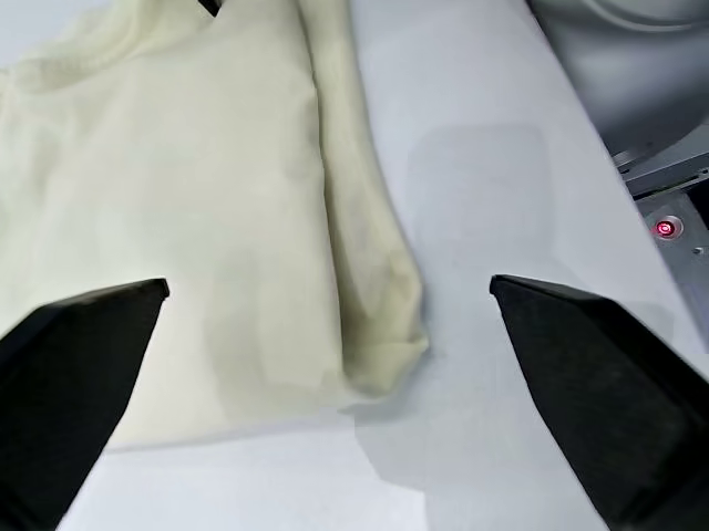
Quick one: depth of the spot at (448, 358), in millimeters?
114 mm.
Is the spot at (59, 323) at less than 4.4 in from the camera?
Yes.
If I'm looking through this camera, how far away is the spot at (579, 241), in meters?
0.111 m.
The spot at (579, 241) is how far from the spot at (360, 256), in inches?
2.9 in.
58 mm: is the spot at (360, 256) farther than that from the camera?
Yes.
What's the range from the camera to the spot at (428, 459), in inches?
4.4 in.
